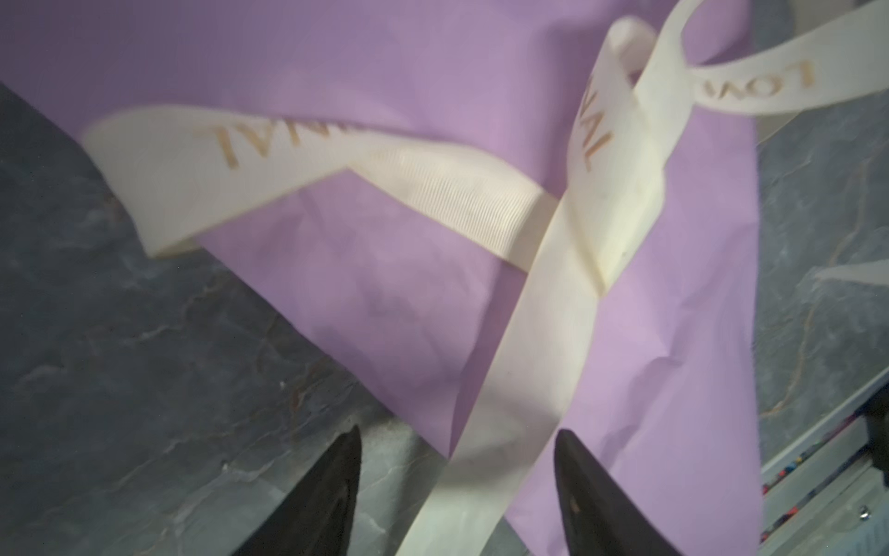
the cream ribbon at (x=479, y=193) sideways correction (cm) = right by 1.0
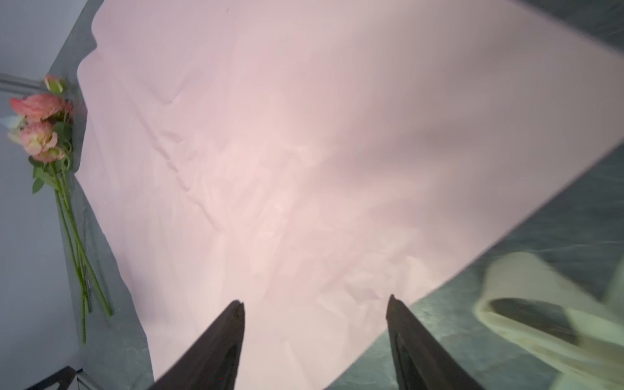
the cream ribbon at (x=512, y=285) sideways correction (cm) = right by 10.6
